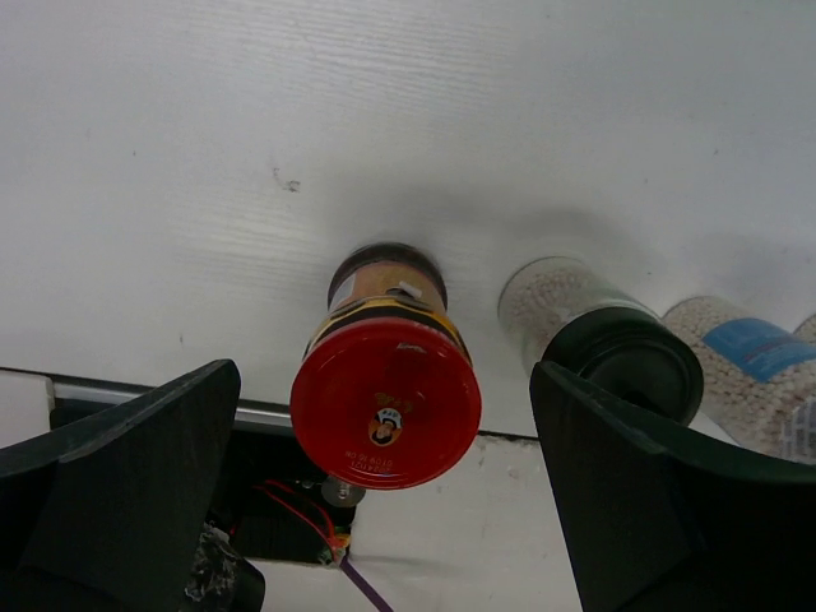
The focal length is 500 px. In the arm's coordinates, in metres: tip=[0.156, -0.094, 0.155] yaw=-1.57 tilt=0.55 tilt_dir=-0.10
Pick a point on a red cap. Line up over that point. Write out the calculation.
Red cap: pixel (386, 400)
Going straight down, the gripper lands at: (384, 357)
Offset right in the image ≈ 0.001 m
Offset up in the image ≈ -0.016 m
Image right, in the arm's axes = (cos(yaw), sin(yaw)) = (cos(-1.57), sin(-1.57)) = (0.001, -1.000)
Image up, in the arm's axes = (-sin(yaw), cos(yaw)) = (1.000, 0.001)
Move = offset right × image right + offset up × image up = 0.001 × (0.001, -1.000) + (-0.016) × (1.000, 0.001) = (-0.016, -0.001) m
Goal = tip + move = (0.156, -0.094) + (-0.016, -0.001) = (0.140, -0.095) m
Distance to move = √((-0.016)² + (-0.001)²) = 0.016 m
Lined up before moving (within 0.02 m)? 0.016 < 0.02, so yes
